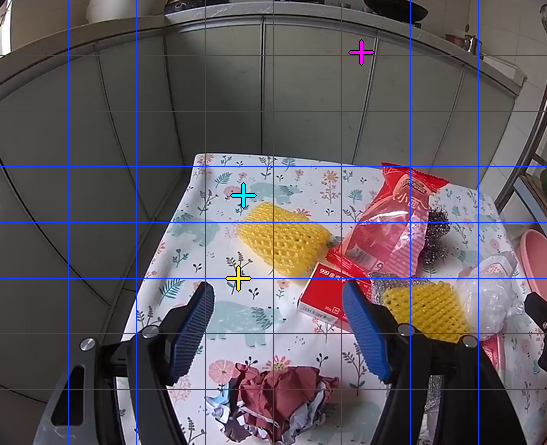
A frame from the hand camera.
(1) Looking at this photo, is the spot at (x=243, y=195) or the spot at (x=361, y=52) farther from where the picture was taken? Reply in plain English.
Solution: Comparing the spot at (x=361, y=52) and the spot at (x=243, y=195), the more distant object is the spot at (x=361, y=52).
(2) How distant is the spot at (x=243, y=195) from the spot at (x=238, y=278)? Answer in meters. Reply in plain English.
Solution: As the crow flies, the spot at (x=238, y=278) to the spot at (x=243, y=195) is 0.118 m.
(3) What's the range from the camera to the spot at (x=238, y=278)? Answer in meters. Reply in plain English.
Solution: The camera sees the spot at (x=238, y=278) at a depth of 0.211 m.
